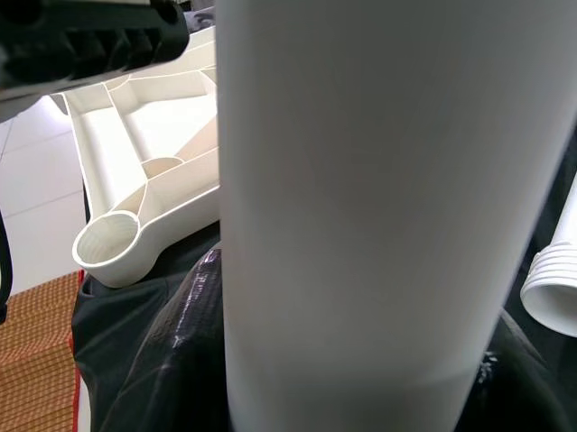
Okay, how far behind the spot at pixel x=327, y=66 does the spot at pixel x=127, y=299 sit?
A) 2.7 centimetres B) 10.1 centimetres C) 19.8 centimetres D) 5.2 centimetres
-> C
Give me the depth of the spot at pixel x=420, y=131.
A) 8.1 centimetres B) 4.5 centimetres
-> B
From where this photo was taken, how far away is the spot at pixel x=118, y=133?
A) 17.9 centimetres B) 26.4 centimetres C) 38.8 centimetres
-> C
Please verify whether the lens is less than 70 centimetres from the spot at pixel x=116, y=161.
A) No B) Yes
-> B
what depth is the spot at pixel x=374, y=105 at
A) 4.5 centimetres B) 7.7 centimetres
-> A
Range to the spot at pixel x=254, y=413?
A) 23.7 centimetres B) 5.8 centimetres C) 11.7 centimetres
-> B
Estimate the true distance between the spot at pixel x=254, y=413 and the spot at pixel x=116, y=161.
A) 34.5 centimetres B) 60.5 centimetres C) 106.0 centimetres D) 185.9 centimetres
-> A
